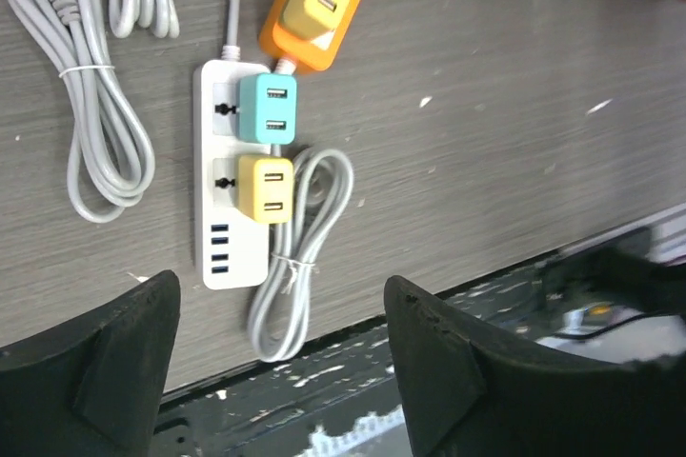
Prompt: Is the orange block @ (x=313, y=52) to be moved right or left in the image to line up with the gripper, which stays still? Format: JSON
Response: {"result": "left"}

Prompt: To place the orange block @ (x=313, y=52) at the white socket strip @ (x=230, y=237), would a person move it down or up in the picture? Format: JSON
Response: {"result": "down"}

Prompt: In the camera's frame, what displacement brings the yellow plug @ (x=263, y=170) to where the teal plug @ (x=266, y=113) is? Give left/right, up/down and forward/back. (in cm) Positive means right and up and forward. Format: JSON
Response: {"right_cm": 0.2, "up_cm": 3.2, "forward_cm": -0.7}

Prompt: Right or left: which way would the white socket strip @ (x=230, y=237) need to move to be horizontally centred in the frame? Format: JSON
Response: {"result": "right"}

